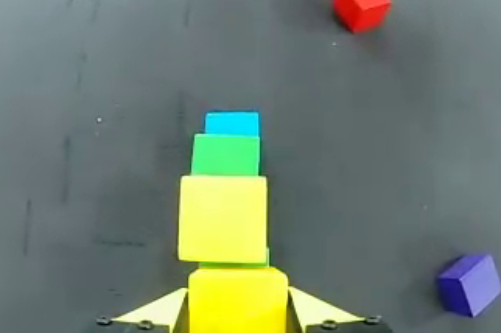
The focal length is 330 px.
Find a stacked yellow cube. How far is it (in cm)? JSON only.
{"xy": [224, 220], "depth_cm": 11.4}
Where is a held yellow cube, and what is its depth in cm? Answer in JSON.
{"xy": [237, 322], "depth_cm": 9.5}
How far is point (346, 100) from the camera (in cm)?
21.6
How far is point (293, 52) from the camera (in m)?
0.23
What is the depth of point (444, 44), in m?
0.23
